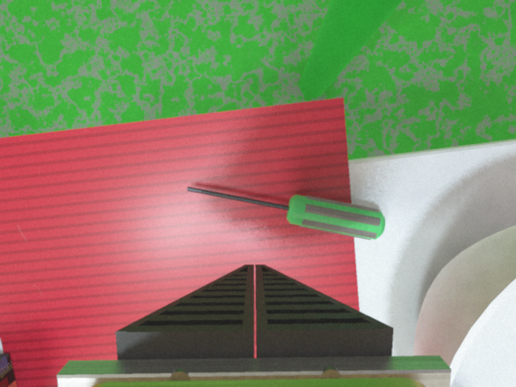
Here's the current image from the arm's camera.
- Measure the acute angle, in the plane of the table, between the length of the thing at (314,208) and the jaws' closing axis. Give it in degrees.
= 11
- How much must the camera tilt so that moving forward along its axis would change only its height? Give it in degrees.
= 8
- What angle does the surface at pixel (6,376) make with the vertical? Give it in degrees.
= 0
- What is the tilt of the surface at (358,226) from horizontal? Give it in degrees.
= 7
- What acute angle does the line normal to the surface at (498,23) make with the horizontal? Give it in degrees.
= 90
